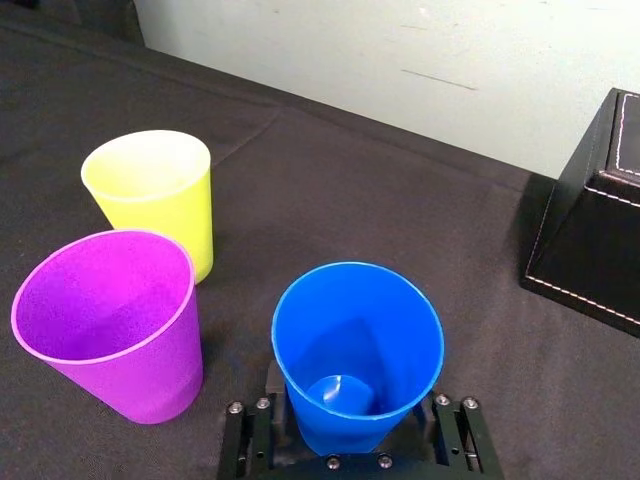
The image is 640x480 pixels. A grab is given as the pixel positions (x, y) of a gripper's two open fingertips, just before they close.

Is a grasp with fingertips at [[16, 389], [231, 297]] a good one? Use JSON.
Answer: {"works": true}

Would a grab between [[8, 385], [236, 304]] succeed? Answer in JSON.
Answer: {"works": true}

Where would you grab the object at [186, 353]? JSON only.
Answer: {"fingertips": [[20, 388], [222, 283]]}

